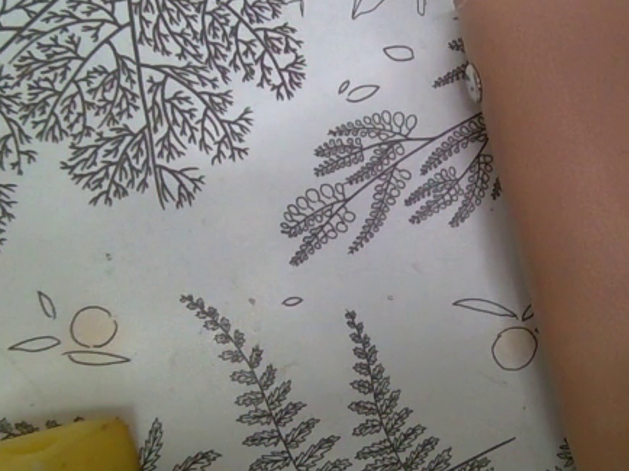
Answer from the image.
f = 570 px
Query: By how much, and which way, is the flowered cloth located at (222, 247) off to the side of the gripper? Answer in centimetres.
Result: 3.3 centimetres left.
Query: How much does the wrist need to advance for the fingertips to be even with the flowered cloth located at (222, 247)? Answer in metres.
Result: 0.018 metres.
